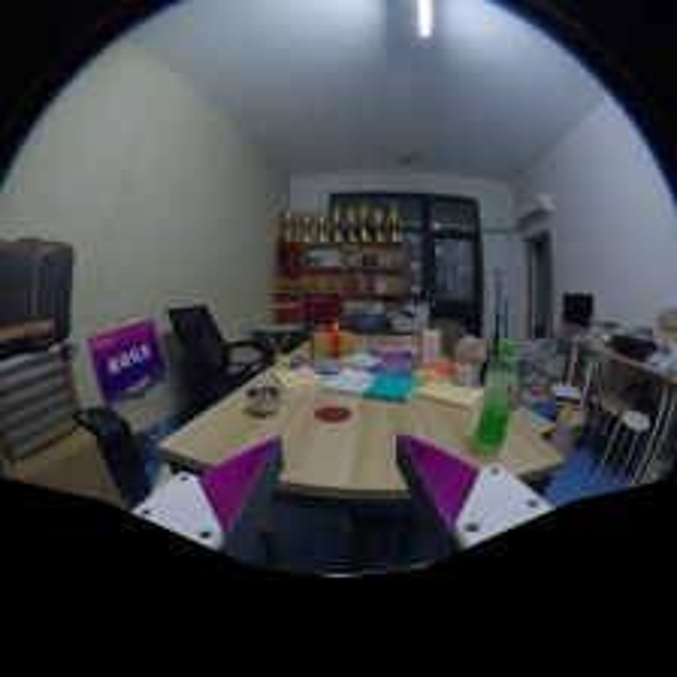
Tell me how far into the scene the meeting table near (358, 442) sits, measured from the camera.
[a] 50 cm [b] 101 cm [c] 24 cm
[a] 50 cm
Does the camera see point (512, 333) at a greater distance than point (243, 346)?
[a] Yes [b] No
[a] Yes
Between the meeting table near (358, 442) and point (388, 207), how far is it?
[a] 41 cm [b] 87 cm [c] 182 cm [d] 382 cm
[d] 382 cm
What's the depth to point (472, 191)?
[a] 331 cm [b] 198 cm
[a] 331 cm
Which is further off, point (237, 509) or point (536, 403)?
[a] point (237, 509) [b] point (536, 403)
[b] point (536, 403)
